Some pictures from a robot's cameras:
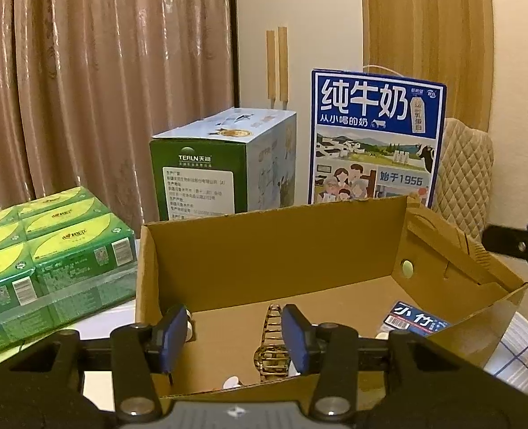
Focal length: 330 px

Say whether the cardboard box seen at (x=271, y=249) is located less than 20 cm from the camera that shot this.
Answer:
no
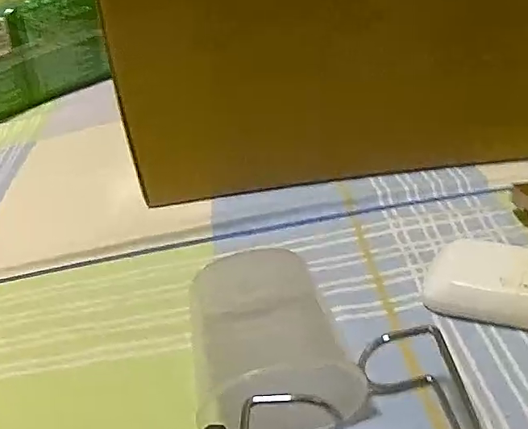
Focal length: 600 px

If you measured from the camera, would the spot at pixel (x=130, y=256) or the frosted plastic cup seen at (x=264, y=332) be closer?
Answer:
the frosted plastic cup seen at (x=264, y=332)
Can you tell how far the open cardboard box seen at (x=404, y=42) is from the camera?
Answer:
around 27.7 cm
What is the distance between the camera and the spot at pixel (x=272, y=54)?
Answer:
around 28.1 cm
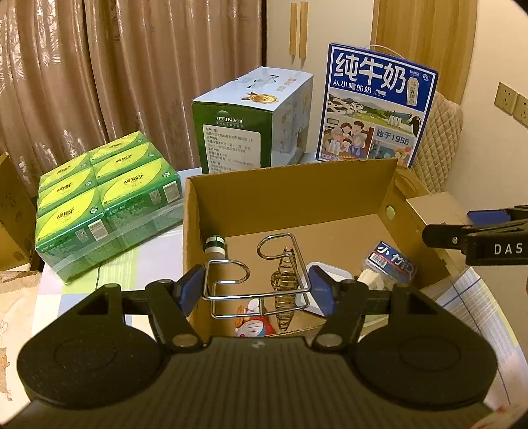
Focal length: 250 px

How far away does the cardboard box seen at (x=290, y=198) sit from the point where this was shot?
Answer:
around 36.1 cm
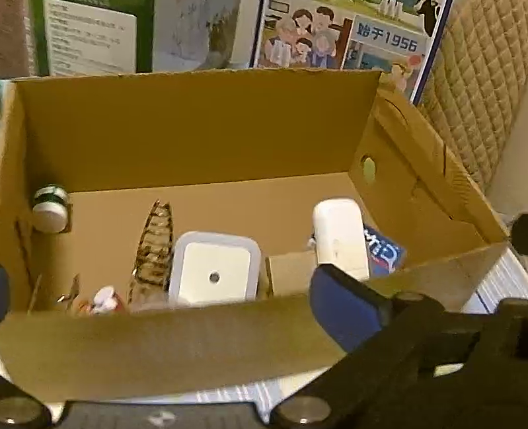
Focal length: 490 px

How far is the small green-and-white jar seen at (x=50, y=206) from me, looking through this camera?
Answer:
around 38.2 cm
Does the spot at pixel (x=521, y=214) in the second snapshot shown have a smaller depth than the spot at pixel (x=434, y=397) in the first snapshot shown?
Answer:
no
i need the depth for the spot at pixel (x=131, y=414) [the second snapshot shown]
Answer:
around 20.9 cm
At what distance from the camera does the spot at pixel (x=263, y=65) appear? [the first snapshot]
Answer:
around 100.5 cm
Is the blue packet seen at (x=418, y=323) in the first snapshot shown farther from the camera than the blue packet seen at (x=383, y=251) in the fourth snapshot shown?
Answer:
no
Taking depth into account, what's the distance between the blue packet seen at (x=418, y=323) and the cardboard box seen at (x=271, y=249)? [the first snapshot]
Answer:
around 19.0 cm
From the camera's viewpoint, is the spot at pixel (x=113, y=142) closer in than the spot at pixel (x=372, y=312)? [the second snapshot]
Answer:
no
